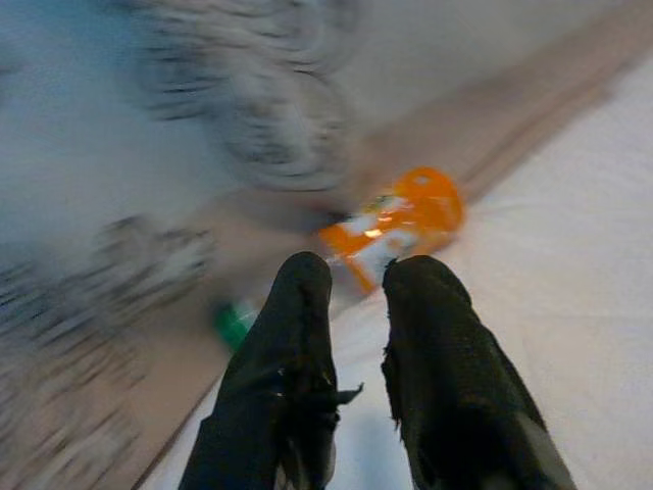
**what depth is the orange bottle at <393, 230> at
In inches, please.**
10.6 inches

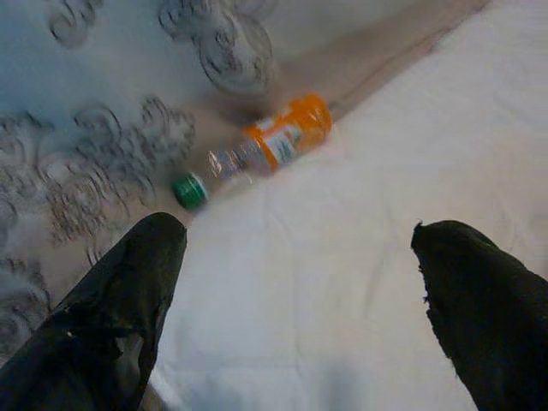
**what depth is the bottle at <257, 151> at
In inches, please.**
13.7 inches

